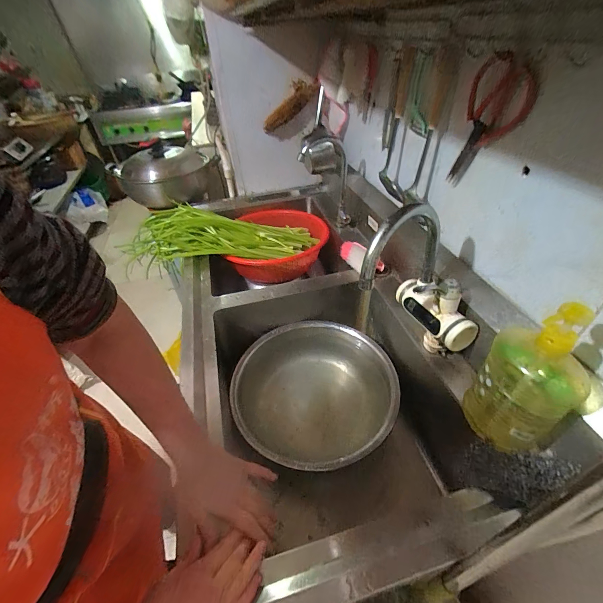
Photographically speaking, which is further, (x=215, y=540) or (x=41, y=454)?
(x=215, y=540)

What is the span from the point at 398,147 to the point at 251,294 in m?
0.49

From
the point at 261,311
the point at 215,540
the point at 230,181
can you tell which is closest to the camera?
the point at 215,540

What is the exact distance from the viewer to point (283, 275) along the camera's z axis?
1006 mm

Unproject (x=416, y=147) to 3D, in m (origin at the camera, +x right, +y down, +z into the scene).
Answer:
(0.247, -0.332, 0.665)

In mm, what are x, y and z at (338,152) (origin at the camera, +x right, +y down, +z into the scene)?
(114, -462, 953)

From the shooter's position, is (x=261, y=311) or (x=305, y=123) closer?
(x=261, y=311)

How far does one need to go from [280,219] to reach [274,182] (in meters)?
0.19

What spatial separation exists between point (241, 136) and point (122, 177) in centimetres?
45.7

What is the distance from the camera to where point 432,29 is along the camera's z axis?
1.747 feet

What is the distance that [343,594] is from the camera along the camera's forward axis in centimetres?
36.5

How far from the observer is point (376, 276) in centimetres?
80.8

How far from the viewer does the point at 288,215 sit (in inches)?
44.35

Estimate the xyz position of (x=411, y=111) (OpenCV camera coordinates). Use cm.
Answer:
(22.8, -39.3, 63.7)

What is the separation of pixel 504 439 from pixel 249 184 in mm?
1159

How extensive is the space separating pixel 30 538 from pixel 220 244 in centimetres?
77.4

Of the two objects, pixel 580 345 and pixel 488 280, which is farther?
pixel 488 280

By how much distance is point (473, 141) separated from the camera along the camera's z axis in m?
0.50

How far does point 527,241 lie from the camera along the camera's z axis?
1.615ft

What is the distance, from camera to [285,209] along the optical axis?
113.9 cm

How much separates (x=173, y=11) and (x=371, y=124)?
0.63 meters

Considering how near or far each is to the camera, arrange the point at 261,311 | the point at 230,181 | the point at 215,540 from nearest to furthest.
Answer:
the point at 215,540 < the point at 261,311 < the point at 230,181

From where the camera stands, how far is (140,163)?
43.58 inches
